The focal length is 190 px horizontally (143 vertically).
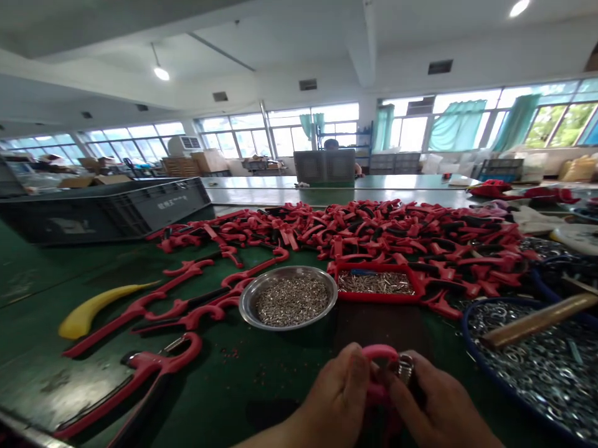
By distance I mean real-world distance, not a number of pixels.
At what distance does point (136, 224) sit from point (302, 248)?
67.3cm

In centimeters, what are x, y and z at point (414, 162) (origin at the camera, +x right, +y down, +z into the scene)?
(310.4, -219.3, 481.9)

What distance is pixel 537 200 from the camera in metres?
0.769

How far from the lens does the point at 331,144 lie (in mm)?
2389

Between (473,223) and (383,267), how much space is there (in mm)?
392

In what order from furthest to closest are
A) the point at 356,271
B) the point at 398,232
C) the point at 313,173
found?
the point at 313,173, the point at 398,232, the point at 356,271

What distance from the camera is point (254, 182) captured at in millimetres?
7667

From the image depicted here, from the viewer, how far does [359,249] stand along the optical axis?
1.769 feet

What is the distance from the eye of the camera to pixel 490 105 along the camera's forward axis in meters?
3.959

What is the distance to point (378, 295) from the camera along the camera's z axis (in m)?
0.372

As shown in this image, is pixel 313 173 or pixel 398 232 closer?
pixel 398 232

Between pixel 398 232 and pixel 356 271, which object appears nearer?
pixel 356 271

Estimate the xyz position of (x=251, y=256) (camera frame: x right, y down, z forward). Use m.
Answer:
(-0.146, 0.141, 0.650)

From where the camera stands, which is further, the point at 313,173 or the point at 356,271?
the point at 313,173

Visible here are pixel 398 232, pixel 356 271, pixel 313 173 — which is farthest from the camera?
pixel 313 173

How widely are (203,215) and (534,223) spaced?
1610 mm

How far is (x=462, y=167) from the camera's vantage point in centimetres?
451.3

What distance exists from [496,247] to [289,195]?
7.318 meters

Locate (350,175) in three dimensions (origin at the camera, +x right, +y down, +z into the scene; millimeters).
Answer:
(551, -674, 1974)

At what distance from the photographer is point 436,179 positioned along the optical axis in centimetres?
461.1

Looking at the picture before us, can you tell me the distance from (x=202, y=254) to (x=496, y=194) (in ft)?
5.232

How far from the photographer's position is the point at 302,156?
6.218 ft

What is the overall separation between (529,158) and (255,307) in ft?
23.380
